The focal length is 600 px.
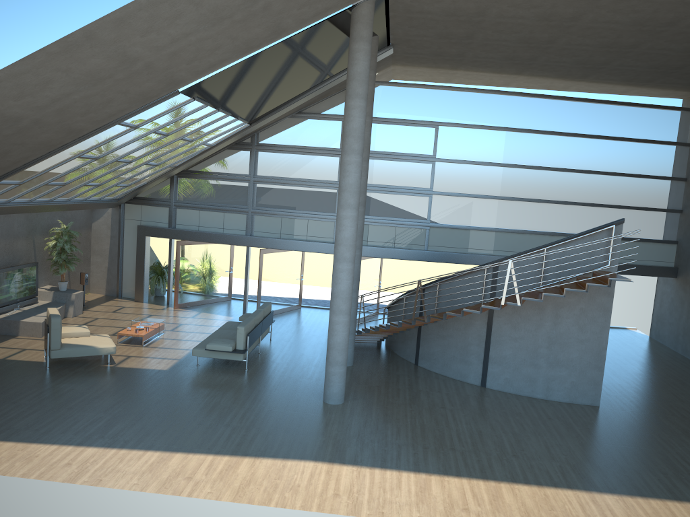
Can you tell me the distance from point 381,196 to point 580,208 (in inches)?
221

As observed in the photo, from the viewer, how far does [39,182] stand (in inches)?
467

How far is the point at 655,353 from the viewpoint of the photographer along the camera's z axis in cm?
1614

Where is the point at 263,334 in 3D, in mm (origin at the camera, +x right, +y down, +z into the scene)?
(-1891, 1766, 13918)

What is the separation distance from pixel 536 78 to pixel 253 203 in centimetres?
844

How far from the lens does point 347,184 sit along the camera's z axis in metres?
10.1

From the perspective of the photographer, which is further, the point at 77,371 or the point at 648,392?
the point at 648,392

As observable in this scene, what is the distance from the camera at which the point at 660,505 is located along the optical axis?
25.7 ft

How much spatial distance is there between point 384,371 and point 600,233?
16.8 ft

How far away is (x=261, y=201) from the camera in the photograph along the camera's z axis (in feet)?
55.1

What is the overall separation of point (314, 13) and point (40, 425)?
7528mm

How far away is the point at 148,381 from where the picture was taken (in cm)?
1105

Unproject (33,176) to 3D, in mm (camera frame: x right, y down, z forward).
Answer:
(-5896, -1549, 11305)

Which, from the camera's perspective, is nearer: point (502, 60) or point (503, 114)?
point (502, 60)

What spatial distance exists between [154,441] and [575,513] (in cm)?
575

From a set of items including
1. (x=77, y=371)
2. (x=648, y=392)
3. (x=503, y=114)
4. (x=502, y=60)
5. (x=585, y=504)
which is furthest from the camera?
(x=503, y=114)

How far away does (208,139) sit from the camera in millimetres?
14760

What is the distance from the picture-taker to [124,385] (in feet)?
35.3

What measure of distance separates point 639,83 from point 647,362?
23.9 ft

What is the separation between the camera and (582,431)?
401 inches

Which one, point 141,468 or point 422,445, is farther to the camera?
point 422,445

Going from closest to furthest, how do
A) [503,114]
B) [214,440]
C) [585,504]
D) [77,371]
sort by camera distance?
[585,504], [214,440], [77,371], [503,114]

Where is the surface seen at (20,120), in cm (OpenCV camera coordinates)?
(-460, -196, 848)
